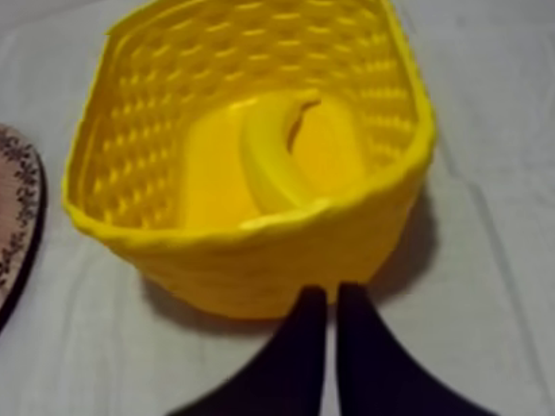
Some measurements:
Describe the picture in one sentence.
A yellow banana lies inside a yellow woven-look basket on a pale cloth, with dark gripper fingers at the bottom edge.
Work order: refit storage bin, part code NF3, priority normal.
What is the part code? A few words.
NF3
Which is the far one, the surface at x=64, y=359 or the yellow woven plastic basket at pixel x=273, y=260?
surface at x=64, y=359
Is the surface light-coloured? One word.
Yes
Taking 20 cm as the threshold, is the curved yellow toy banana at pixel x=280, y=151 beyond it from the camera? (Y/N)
Y
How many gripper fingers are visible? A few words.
Two fingers
